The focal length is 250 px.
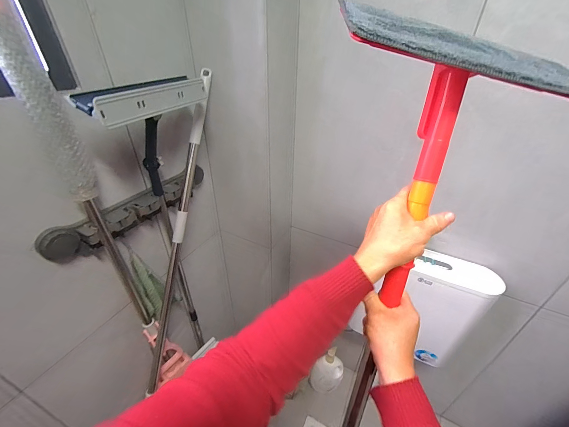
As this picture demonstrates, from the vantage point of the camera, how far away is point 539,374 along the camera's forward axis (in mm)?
852

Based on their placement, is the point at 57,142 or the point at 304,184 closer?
the point at 57,142

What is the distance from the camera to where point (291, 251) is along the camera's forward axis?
1.098m

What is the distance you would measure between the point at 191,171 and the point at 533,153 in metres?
0.841

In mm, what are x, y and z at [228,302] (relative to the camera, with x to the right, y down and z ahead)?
(-257, 409, 1162)

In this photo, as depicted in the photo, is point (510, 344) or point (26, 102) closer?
point (26, 102)

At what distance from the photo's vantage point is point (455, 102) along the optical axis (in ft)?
0.931

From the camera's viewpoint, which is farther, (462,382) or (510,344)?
(462,382)

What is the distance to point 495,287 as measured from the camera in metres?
0.694

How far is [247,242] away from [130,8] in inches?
30.93

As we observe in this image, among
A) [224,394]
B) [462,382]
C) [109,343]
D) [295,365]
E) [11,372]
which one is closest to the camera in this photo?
[224,394]

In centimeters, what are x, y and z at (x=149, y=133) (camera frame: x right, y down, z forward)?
(-30.5, -18.1, 57.2)

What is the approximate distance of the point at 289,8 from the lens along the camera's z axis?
25.22 inches

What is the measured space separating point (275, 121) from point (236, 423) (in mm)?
663

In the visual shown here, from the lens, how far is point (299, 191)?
0.952 meters

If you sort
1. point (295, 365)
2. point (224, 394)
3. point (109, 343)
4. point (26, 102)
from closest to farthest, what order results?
1. point (224, 394)
2. point (295, 365)
3. point (26, 102)
4. point (109, 343)

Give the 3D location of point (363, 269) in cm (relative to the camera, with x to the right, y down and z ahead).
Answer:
(9.2, 6.5, 29.4)

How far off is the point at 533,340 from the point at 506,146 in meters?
0.663

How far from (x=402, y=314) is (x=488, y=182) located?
0.522 meters

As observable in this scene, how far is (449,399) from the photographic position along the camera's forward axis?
111.7 cm

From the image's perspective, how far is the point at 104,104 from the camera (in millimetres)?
414

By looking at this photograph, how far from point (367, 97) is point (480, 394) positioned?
4.085 feet

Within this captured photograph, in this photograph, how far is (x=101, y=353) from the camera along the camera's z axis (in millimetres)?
710
